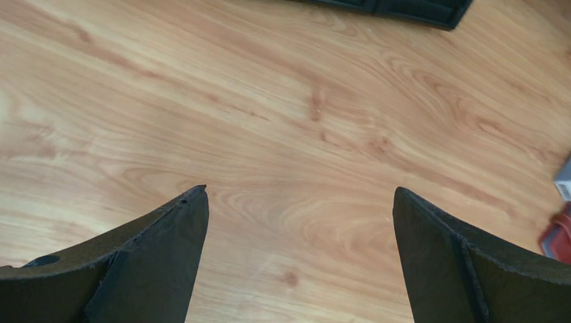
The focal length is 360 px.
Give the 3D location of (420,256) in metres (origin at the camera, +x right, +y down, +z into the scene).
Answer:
(0.043, 0.030, 0.113)

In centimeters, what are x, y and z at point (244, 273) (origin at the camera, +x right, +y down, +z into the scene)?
(-3.6, 9.9, 32.1)

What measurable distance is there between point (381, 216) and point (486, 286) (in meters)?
0.317

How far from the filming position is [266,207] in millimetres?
333

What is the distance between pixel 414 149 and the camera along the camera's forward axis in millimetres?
407

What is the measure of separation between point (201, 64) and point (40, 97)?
123mm

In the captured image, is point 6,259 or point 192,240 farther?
point 6,259

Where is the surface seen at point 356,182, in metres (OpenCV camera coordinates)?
(0.075, 0.022, 0.373)

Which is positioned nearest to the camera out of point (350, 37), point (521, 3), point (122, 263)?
point (122, 263)

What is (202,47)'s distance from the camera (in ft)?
1.048

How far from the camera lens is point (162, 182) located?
300 mm

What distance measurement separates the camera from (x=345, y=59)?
378mm

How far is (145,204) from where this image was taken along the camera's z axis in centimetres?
29.4

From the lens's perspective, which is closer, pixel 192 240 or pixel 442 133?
pixel 192 240

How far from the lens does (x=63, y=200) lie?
27.2 cm

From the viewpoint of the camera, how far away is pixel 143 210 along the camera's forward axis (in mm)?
293

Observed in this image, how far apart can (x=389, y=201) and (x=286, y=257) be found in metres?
0.133

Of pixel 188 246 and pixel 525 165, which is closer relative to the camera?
pixel 188 246

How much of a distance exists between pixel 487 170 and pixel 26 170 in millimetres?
489

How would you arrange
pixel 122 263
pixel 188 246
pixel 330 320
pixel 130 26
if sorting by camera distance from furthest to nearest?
pixel 330 320 > pixel 130 26 > pixel 188 246 > pixel 122 263

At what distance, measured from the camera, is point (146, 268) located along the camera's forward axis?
0.298 ft

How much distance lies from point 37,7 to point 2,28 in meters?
0.028

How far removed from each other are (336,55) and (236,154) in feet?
0.499
